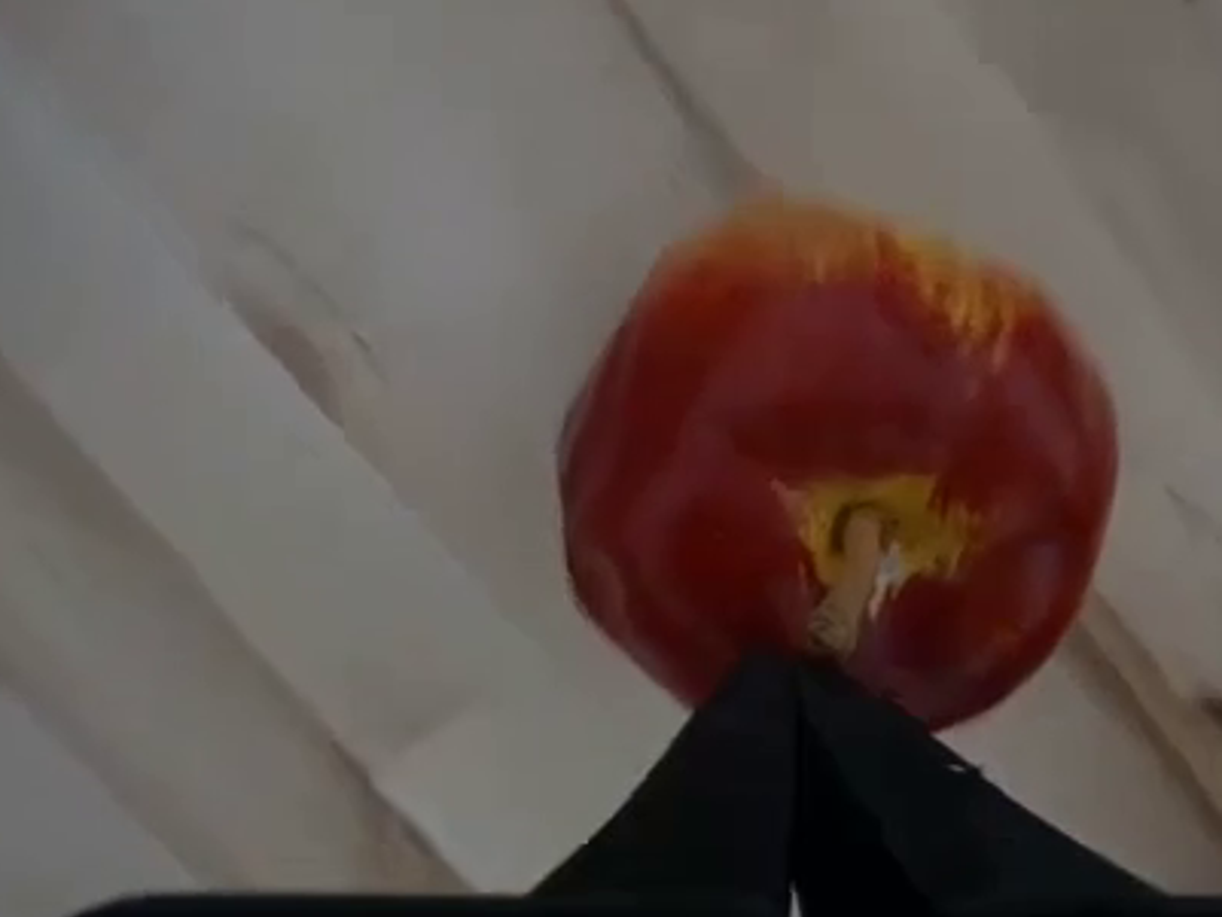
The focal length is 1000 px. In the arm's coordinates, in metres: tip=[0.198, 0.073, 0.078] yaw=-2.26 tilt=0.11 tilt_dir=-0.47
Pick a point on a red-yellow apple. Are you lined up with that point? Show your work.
Red-yellow apple: at (839, 452)
Where the gripper would land: (761, 499)
Offset right in the picture ≈ 0.006 m
Offset up in the picture ≈ 0.024 m
Picture right, in the arm's axes = (cos(yaw), sin(yaw)) = (cos(-2.26), sin(-2.26)) = (-0.636, -0.772)
Picture up, in the arm's axes = (-sin(yaw), cos(yaw)) = (0.772, -0.636)
Move = offset right * picture right + offset up * picture up = 0.006 * (-0.636, -0.772) + 0.024 * (0.772, -0.636) = (0.015, -0.020) m
Goal = tip + move = (0.198, 0.073) + (0.015, -0.020) = (0.213, 0.053) m
Distance to move = sqrt(0.015^2 + (-0.020)^2) = 0.025 m
Lined up (within 0.02 m)? 0.025 >= 0.02, so no
